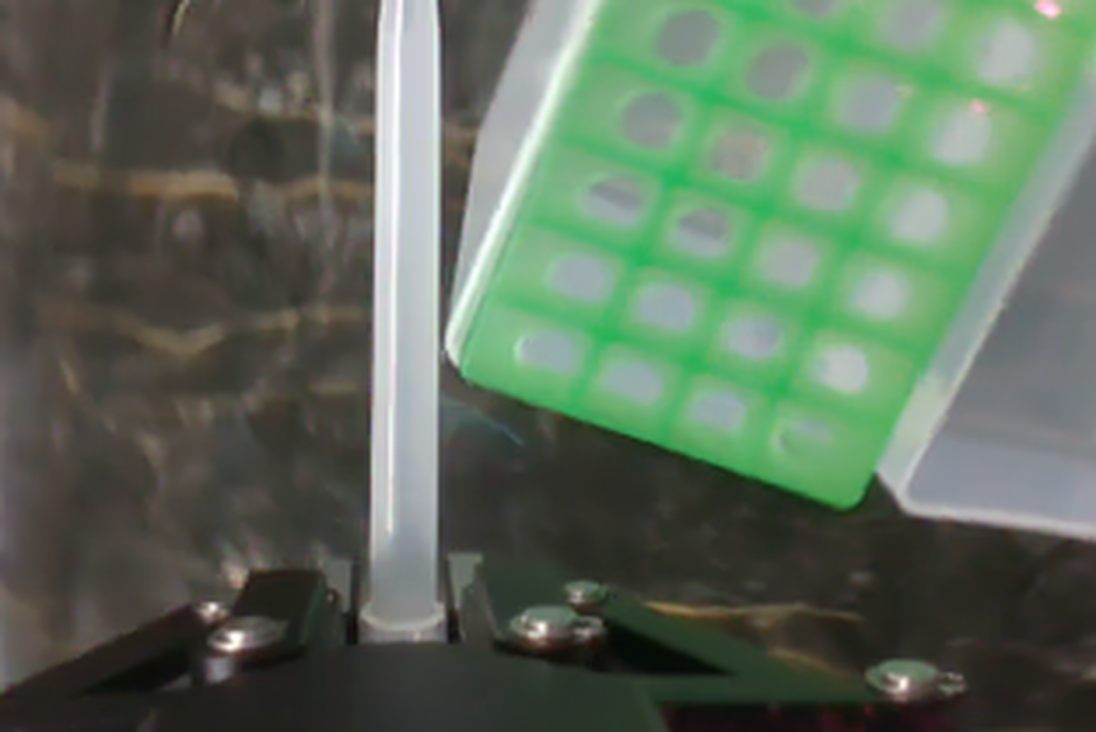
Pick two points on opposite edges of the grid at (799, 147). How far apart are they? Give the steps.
Physical size ≈ 8.5 cm
Edge pixels: (568, 59), (1003, 225)
Size in the image = √((1003 − 568)² + (225 − 59)²) = 466 px
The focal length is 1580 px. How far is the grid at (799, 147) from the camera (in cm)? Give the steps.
Distance from the camera = focal length × physical size / size in the image = 1580 × 8.5 / 466 = 28.8 cm
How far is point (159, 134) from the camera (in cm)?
43.3
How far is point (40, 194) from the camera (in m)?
0.440
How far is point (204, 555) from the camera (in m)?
0.474
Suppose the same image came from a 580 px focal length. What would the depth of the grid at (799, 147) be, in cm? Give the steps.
Distance from the camera = focal length × physical size / size in the image = 580 × 8.5 / 466 = 10.6 cm
